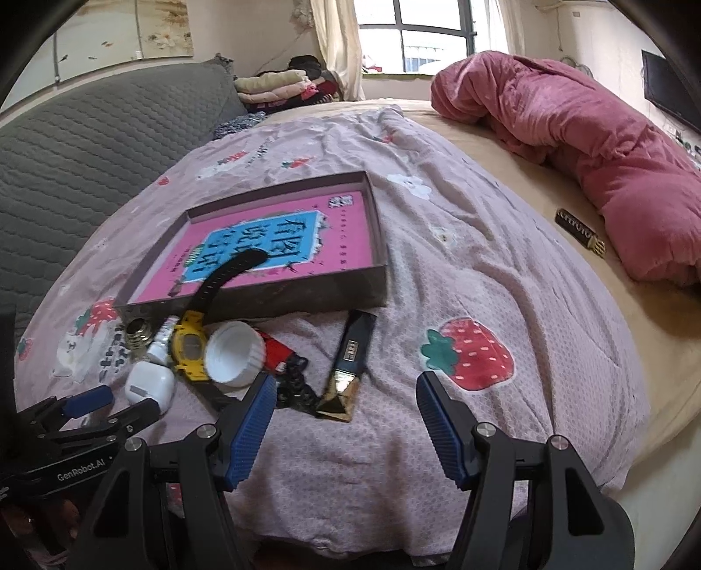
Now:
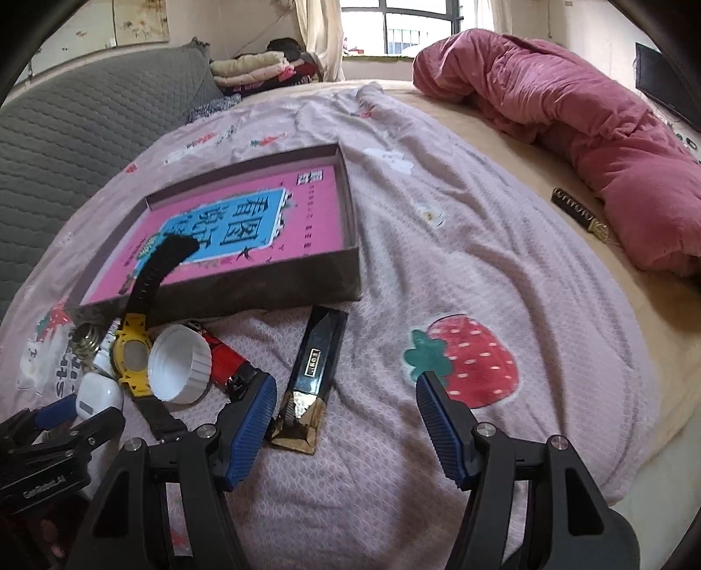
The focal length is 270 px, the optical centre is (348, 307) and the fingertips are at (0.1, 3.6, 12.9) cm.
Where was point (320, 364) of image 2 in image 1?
[357, 352]
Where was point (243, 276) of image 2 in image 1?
[288, 285]
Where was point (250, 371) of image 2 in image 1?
[296, 359]
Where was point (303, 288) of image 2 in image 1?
[341, 296]
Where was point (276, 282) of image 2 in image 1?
[318, 291]
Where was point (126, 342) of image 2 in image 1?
[184, 335]
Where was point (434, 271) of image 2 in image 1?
[446, 284]
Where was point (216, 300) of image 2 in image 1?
[264, 304]
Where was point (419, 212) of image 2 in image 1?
[435, 235]
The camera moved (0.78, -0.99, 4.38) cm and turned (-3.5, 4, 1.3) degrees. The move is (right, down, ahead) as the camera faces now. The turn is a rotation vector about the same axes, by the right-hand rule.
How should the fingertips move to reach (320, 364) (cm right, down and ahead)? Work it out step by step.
In image 1: (357, 352)
Lens distortion: small
Without the rotation = (357, 352) rotated by (3.5, -4, -1.3) degrees = (339, 335)
Disparity in y = 335 - 364 = -29 px
Pixels from centre = 335 - 307 = 28 px
Depth = (focal length * move down - pixels from centre * move ahead) / disparity = (270 * (-0.99) - 28 * 4.38) / (-29) = (-267.3 - 122.64) / (-29) = -389.94 / (-29) = 13.4 cm
Right of the camera = (x - centre x) * depth / focal length = (320 - 348) * 13.4 / 270 = -1.4 cm
Down from the camera = (y - centre y) * depth / focal length = (364 - 307) * 13.4 / 270 = 2.8 cm
From the fingertips = (right, down, depth) - fingertips = (-1.4, 2.8, 13.4) - (0.1, 3.6, 12.9) = (-1.5, -0.8, 0.5) cm
Between the fingers? maybe
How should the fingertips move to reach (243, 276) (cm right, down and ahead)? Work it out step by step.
In image 1: (288, 285)
Lens distortion: too large to triangulate
Depth by eye ≈ 14.9 cm
Right of the camera ≈ -6.2 cm
Down from the camera ≈ -1.8 cm
From the fingertips = (right, down, depth) - fingertips = (-6.2, -1.8, 14.9) - (0.1, 3.6, 12.9) = (-6.3, -5.4, 2.0) cm
Between the fingers? no
